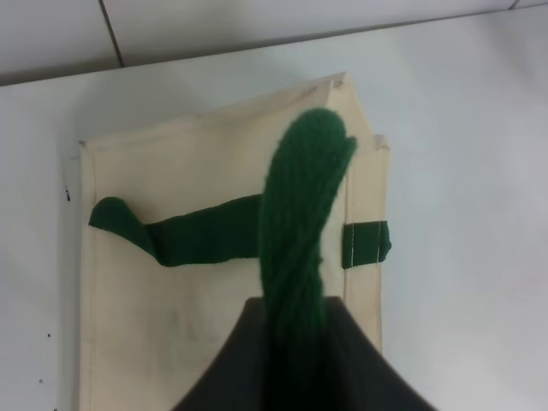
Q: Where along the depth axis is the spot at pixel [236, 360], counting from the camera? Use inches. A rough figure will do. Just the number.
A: 4
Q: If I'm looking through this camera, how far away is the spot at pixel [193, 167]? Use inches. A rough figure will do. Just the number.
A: 16
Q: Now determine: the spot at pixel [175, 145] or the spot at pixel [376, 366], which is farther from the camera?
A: spot at pixel [175, 145]
